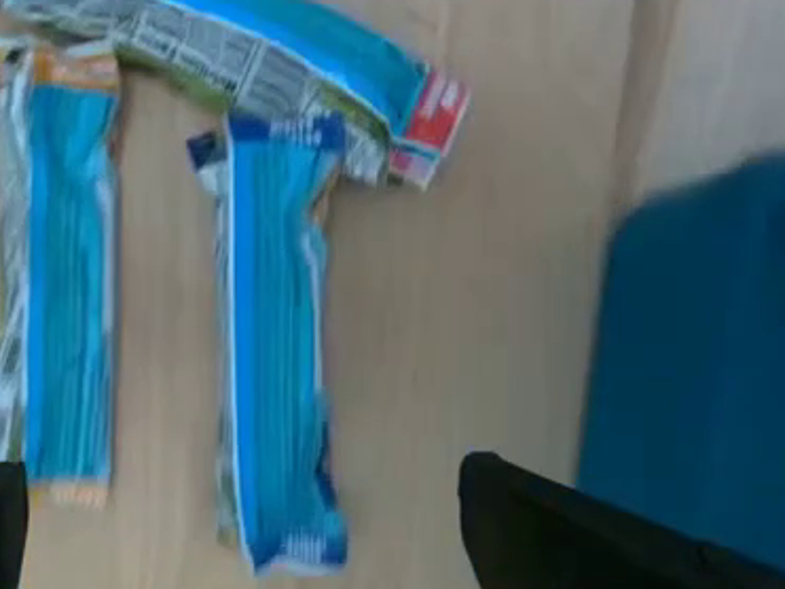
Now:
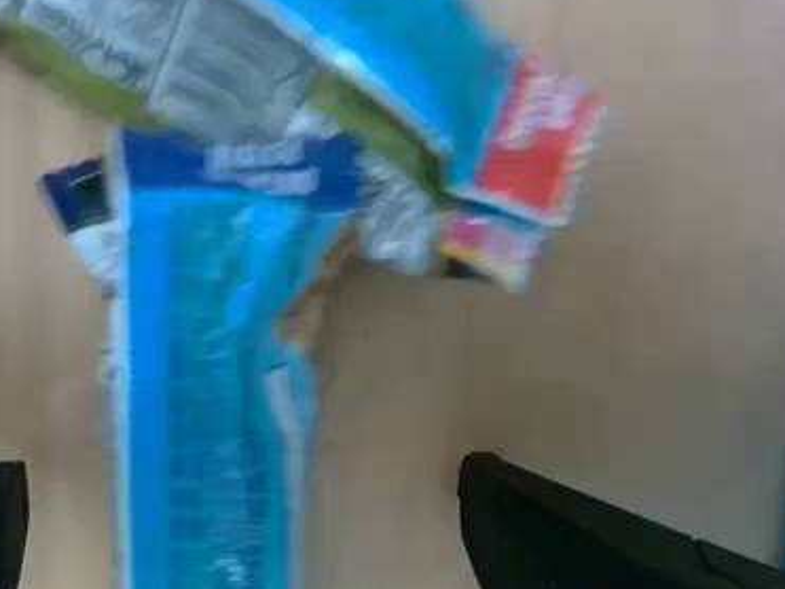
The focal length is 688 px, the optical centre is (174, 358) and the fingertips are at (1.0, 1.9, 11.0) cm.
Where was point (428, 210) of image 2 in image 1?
[379, 151]
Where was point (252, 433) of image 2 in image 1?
[295, 266]
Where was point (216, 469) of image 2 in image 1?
[277, 284]
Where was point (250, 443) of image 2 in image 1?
[294, 271]
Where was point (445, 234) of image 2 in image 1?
[388, 163]
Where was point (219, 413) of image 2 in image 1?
[278, 256]
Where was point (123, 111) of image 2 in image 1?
[225, 106]
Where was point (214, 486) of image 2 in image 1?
[276, 293]
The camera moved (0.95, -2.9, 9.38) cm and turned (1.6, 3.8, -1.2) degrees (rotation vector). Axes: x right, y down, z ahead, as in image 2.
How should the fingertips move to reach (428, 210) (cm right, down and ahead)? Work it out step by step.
In image 1: (379, 151)
Lens distortion: small
Without the rotation = (379, 151) rotated by (-1.6, -3.8, 1.2) degrees = (333, 179)
Shift in x = 333 − 428 = -95 px
Pixels from centre = 333 − 174 = 159 px
Depth = (focal length × move right − pixels from centre × move ahead) ÷ shift = (688 × 0.95 − 159 × 9.38) ÷ (-95) = (653.6 − 1491.42) ÷ (-95) = -837.82 ÷ (-95) = 8.8 cm
Right of the camera = (x − centre x) × depth ÷ focal length = (428 − 174) × 8.8 ÷ 688 = 3.2 cm
Down from the camera = (y − centre y) × depth ÷ focal length = (210 − 358) × 8.8 ÷ 688 = -1.9 cm
From the fingertips = (right, down, depth) − fingertips = (3.2, -1.9, 8.8) − (1.0, 1.9, 11.0) = (2.2, -3.8, -2.2) cm
Between the fingers? no
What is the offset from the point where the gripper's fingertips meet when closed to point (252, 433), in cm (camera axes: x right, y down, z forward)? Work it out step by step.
In image 1: (295, 266)
Lens distortion: small
Without the rotation = (295, 266) rotated by (-1.6, -3.8, 1.2) degrees = (250, 288)
Shift in y = 288 − 433 = -145 px
Pixels from centre = 288 − 358 = -70 px
Depth = (focal length × move down − pixels from centre × move ahead) ÷ shift = (688 × (-2.9) − (-70) × 9.38) ÷ (-145) = (-1995.2 − (-656.6)) ÷ (-145) = -1338.6 ÷ (-145) = 9.2 cm
Right of the camera = (x − centre x) × depth ÷ focal length = (252 − 174) × 9.2 ÷ 688 = 1.0 cm
Down from the camera = (y − centre y) × depth ÷ focal length = (433 − 358) × 9.2 ÷ 688 = 1.0 cm
From the fingertips = (right, down, depth) − fingertips = (1.0, 1.0, 9.2) − (1.0, 1.9, 11.0) = (0.0, -0.9, -1.8) cm
Between the fingers? maybe
